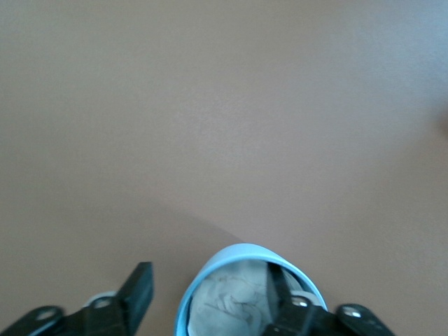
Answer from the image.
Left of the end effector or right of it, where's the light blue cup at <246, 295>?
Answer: Right.
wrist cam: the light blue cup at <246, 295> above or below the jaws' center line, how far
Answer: Down: 0.9 cm.
